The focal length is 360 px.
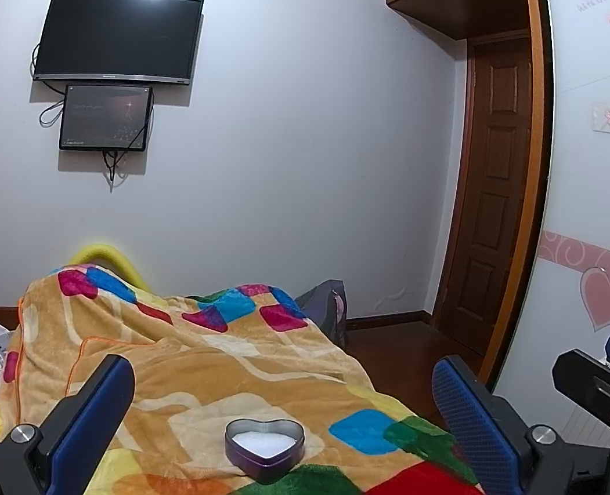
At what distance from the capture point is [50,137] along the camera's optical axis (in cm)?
122.0

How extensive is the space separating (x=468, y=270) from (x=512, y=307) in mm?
985

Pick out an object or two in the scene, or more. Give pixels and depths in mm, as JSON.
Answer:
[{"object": "TV", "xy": [118, 37], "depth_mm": 1185}, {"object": "open purple heart-shaped tin", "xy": [263, 447], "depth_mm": 389}, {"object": "patchwork blanket", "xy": [189, 394], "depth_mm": 483}]

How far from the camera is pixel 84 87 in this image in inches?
46.36

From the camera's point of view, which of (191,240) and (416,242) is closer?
(191,240)

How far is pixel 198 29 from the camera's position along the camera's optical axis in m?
1.332

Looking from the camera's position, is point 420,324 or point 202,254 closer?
point 202,254

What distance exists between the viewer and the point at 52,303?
2.137 ft

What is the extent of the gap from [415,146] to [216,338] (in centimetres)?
175.0

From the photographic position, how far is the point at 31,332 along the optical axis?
0.598 meters

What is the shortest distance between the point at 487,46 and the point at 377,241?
5.013ft

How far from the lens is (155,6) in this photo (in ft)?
3.972

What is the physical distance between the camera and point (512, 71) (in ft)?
5.642

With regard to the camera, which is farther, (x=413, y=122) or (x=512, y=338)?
(x=413, y=122)

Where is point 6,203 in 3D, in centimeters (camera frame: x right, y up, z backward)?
(-133.5, 21.3, -118.0)

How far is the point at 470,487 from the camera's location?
34.0 cm

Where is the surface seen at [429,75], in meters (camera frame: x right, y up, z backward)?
(0.814, 1.105, -2.012)

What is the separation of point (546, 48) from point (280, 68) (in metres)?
1.228
